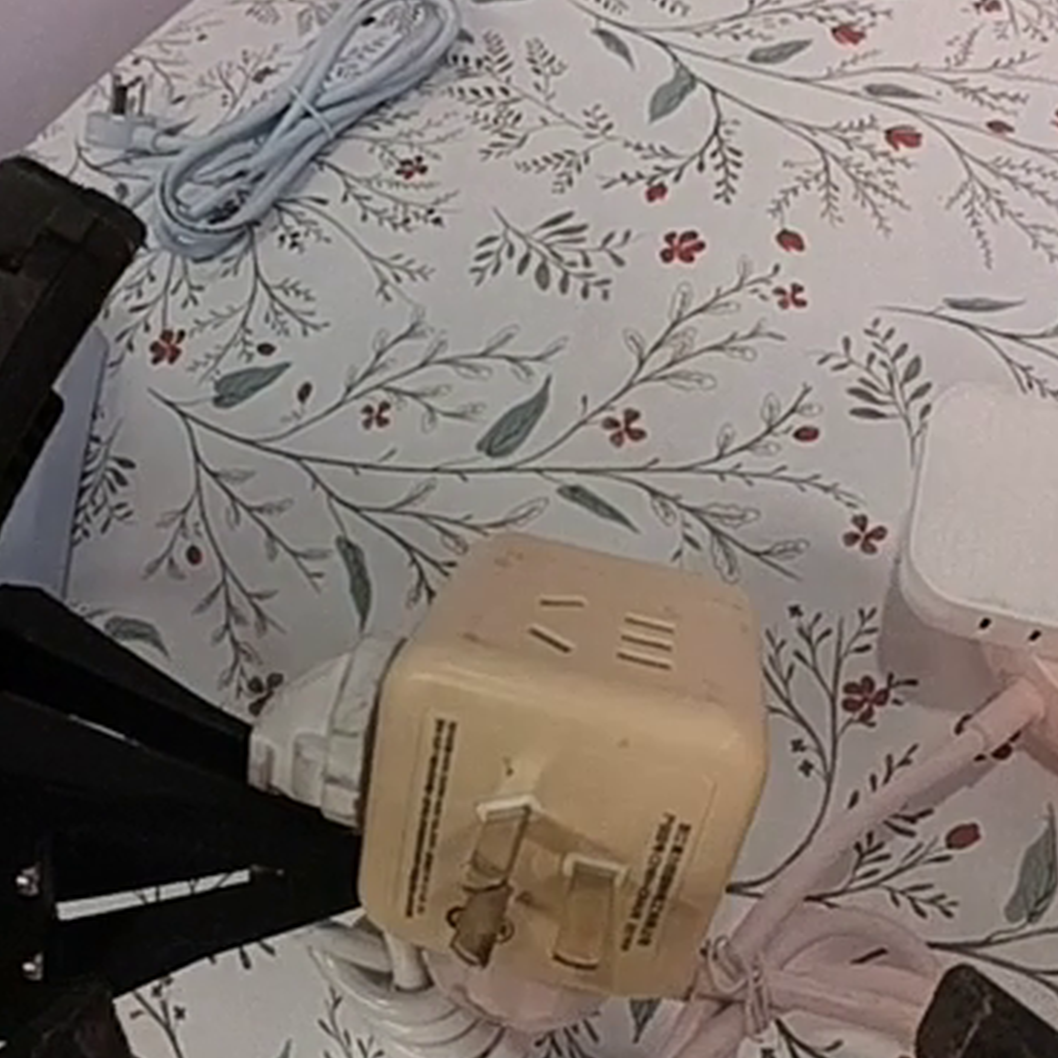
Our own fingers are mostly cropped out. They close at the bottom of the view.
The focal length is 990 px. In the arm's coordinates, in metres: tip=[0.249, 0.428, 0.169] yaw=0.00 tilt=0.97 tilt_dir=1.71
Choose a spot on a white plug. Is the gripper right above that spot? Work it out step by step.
White plug: at (1016, 539)
Spot straight below the gripper: (642, 1043)
Offset right in the image ≈ 0.100 m
Offset up in the image ≈ 0.100 m
Image right, in the arm's axes = (cos(yaw), sin(yaw)) = (cos(0.00), sin(0.00)) = (1.000, 0.000)
Image up, in the arm's axes = (-sin(yaw), cos(yaw)) = (0.000, 1.000)
Move = offset right * image right + offset up * image up = 0.100 * (1.000, 0.000) + 0.100 * (0.000, 1.000) = (0.100, 0.100) m
New position = tip + move = (0.249, 0.428) + (0.100, 0.100) = (0.349, 0.528) m
Distance to move = sqrt(0.100^2 + 0.100^2) = 0.141 m
Lined up (within 0.02 m)? 0.141 >= 0.02, so no
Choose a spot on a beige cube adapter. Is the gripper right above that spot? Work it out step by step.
Beige cube adapter: at (573, 741)
Spot straight below the gripper: (642, 1043)
Offset right in the image ≈ 0.004 m
Offset up in the image ≈ 0.042 m
Image right, in the arm's axes = (cos(yaw), sin(yaw)) = (cos(0.00), sin(0.00)) = (1.000, 0.000)
Image up, in the arm's axes = (-sin(yaw), cos(yaw)) = (0.000, 1.000)
Move = offset right * image right + offset up * image up = 0.004 * (1.000, 0.000) + 0.042 * (0.000, 1.000) = (0.004, 0.042) m
New position = tip + move = (0.249, 0.428) + (0.004, 0.042) = (0.253, 0.470) m
Distance to move = sqrt(0.004^2 + 0.042^2) = 0.042 m
Lined up (within 0.02 m)? 0.042 >= 0.02, so no
